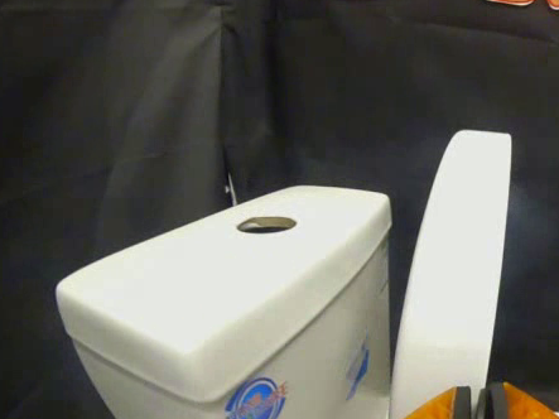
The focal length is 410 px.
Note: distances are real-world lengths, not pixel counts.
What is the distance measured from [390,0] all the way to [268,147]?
1.816ft

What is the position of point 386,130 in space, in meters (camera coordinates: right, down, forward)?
(0.250, -0.220, 0.966)

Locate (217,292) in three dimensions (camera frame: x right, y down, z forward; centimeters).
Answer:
(-3.7, 5.0, 22.9)

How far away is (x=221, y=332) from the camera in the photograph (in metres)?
0.195

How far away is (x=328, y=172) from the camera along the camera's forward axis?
108.3cm

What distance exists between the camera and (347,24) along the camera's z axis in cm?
95.1

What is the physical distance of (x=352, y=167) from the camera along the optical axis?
3.410 ft

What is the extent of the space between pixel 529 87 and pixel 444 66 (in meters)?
0.207

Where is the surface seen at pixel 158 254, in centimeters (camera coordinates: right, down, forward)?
(-9.2, 3.4, 29.3)

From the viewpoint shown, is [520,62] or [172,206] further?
[172,206]

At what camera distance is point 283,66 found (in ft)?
3.510

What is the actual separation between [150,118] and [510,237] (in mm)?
962

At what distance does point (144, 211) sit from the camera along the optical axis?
1.028 metres

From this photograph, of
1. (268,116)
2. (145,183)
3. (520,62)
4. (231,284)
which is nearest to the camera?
(231,284)

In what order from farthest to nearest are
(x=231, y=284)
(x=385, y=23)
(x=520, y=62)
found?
(x=385, y=23) → (x=520, y=62) → (x=231, y=284)

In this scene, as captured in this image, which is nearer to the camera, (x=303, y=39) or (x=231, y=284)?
(x=231, y=284)

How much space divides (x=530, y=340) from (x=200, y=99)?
1164 millimetres

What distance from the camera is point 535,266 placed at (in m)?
0.854

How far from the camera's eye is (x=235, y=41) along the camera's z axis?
43.30 inches

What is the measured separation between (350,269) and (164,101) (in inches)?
34.57

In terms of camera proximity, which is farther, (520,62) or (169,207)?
(169,207)

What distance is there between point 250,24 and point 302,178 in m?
0.528

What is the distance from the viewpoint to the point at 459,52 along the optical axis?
82.9cm
